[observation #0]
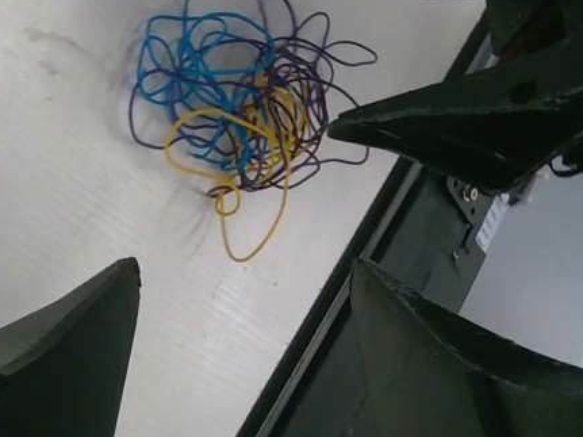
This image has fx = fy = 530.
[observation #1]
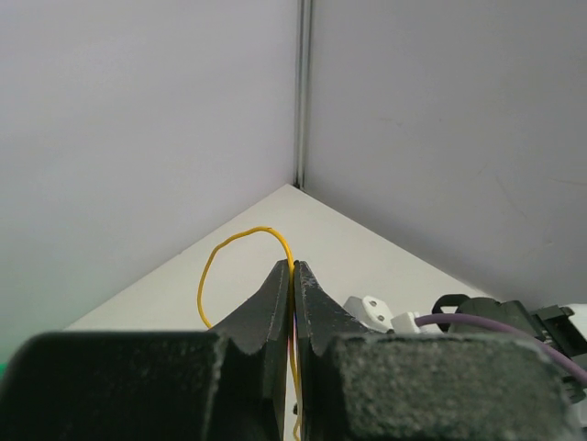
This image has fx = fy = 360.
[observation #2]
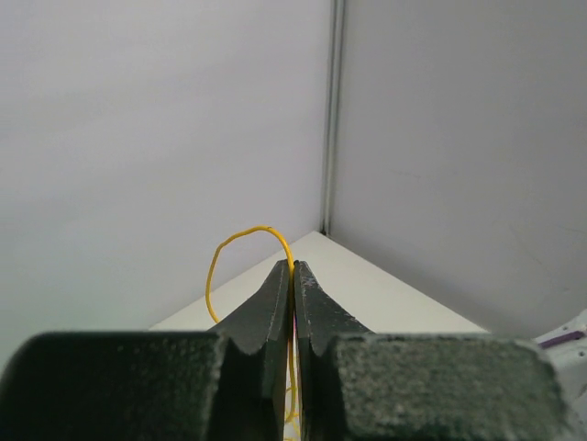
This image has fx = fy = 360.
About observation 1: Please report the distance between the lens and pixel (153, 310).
779mm.

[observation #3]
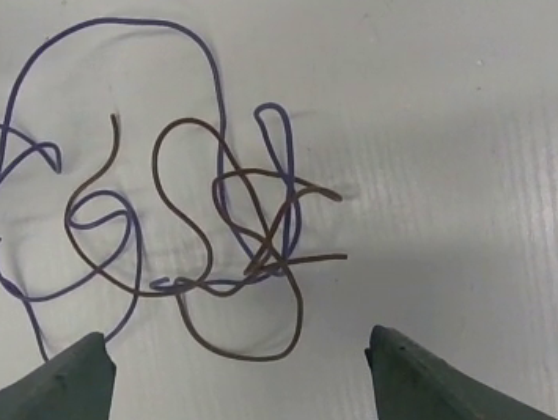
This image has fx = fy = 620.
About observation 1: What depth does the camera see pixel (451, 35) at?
656mm.

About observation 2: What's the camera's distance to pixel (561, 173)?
675mm.

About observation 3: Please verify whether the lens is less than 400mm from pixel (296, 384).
Yes.

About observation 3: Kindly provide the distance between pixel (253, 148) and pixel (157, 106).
44mm.

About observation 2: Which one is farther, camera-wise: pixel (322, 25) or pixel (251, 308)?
Pixel (322, 25).

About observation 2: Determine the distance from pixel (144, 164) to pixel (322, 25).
527mm.

